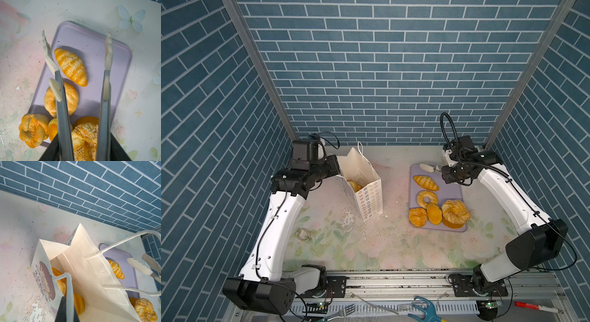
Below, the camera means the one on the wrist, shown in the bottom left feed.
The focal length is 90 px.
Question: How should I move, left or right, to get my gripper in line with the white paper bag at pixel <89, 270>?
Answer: right

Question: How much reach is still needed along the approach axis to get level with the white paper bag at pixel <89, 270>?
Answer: 5.4 in

